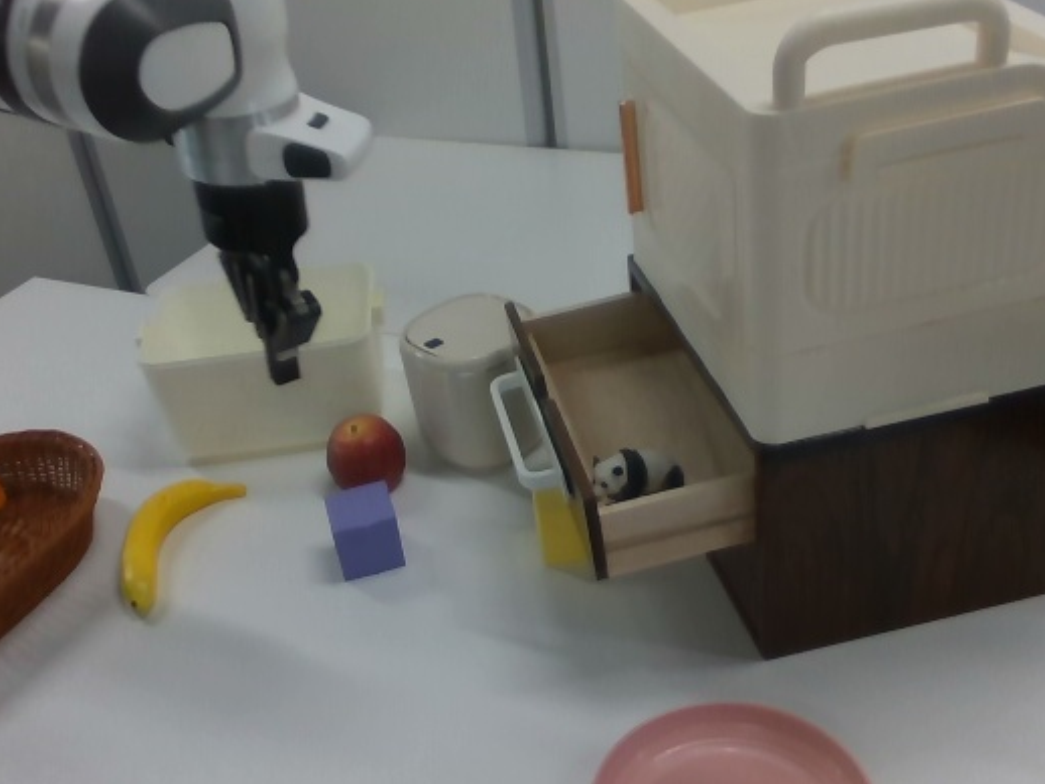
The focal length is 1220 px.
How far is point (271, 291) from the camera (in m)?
0.87
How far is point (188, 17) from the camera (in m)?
0.71
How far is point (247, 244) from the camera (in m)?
0.85
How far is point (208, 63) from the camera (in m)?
0.73
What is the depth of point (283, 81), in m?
0.80
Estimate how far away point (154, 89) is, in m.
0.70
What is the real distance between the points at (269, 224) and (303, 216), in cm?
3.2
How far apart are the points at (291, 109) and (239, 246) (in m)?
0.10
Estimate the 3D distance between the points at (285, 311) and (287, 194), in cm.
8.1
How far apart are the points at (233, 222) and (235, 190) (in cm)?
2.2
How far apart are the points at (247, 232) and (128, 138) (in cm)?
13.3
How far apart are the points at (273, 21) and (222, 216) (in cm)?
13.7
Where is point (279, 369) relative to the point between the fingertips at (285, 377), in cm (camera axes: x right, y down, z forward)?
-0.2, -0.6, -1.7
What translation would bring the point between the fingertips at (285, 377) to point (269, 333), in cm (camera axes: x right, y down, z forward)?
-0.4, -3.1, -4.6
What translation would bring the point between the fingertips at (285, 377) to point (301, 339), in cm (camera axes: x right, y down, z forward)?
2.0, -2.7, -4.7
